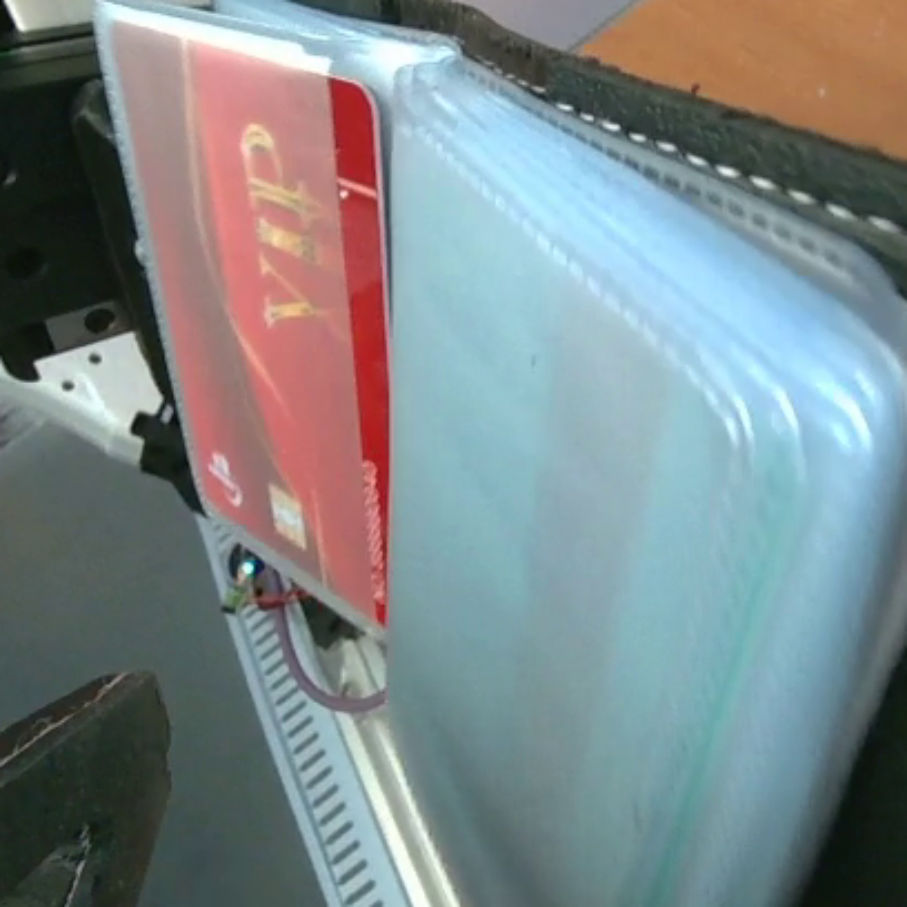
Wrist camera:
Estimate how far the red card at <267, 234> sits to the left or right of the gripper tips. Report lengths in cm. Answer in JSON. Use signs: + is right.

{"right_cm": -4}

Report the depth value at the red card at <267, 234>. Report lengths in cm. Answer in JSON.

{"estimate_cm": 11}

